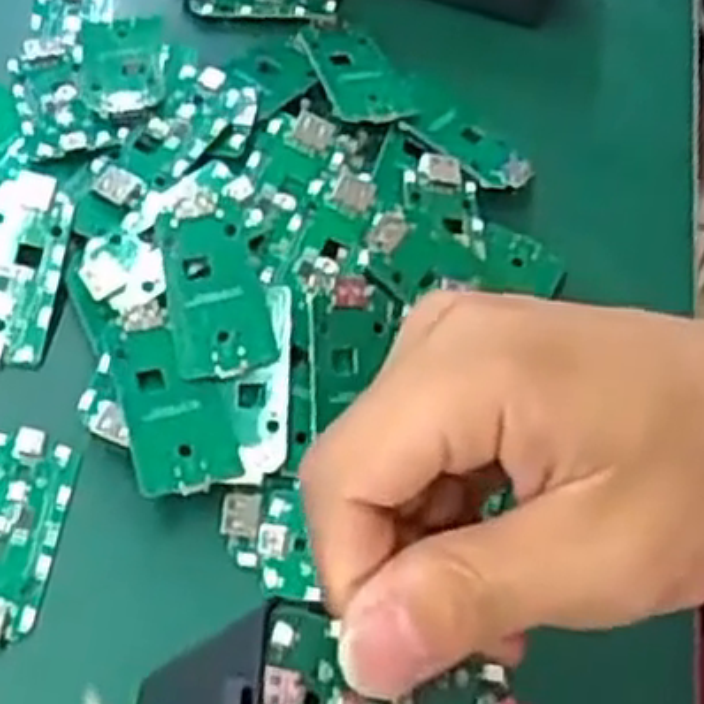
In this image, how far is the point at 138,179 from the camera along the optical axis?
403 millimetres

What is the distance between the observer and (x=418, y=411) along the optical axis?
23.8 cm

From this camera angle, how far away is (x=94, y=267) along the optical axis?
1.278 feet

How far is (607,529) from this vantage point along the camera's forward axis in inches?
9.52

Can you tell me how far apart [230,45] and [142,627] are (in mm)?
227

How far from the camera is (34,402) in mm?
383

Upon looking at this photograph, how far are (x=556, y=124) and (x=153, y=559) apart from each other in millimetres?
233

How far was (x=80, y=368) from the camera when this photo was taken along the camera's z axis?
1.263 feet

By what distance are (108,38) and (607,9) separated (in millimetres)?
218

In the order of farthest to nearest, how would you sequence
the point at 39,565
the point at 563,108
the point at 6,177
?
the point at 563,108 > the point at 6,177 > the point at 39,565

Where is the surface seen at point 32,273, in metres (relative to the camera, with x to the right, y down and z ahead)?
(-0.108, -0.026, 0.390)

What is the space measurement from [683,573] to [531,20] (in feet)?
1.01

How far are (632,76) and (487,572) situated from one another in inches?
12.23

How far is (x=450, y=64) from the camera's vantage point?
47.2 centimetres

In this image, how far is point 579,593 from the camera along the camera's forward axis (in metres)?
0.24

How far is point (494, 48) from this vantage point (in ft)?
1.60

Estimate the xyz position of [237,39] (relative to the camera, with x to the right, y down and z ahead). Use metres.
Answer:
(-0.046, -0.126, 0.460)

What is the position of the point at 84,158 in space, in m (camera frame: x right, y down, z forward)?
(-0.095, -0.068, 0.405)

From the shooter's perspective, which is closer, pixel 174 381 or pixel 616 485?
pixel 616 485

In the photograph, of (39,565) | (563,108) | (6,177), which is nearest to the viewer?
(39,565)

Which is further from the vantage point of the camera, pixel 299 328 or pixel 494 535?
pixel 299 328

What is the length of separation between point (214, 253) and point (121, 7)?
0.13 meters

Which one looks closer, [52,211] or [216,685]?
[216,685]
